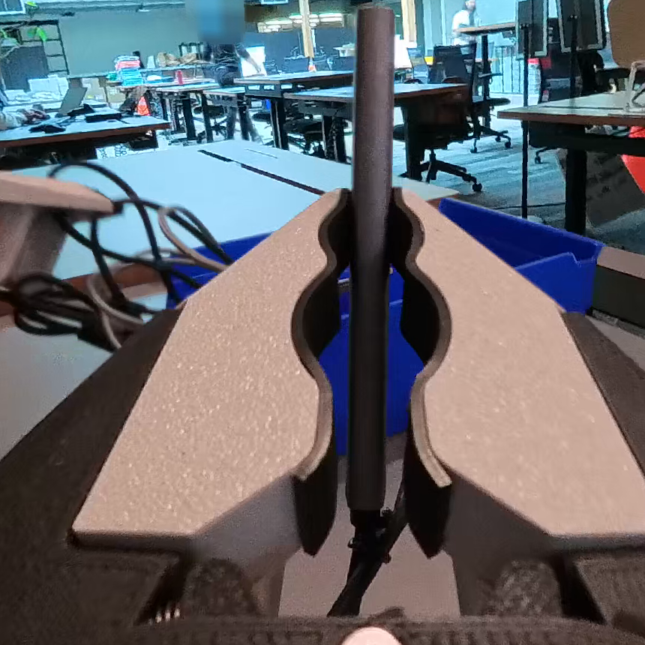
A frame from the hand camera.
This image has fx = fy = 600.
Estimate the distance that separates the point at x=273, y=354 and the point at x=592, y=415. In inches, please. 1.7 in
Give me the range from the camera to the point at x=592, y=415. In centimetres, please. 7.6 cm
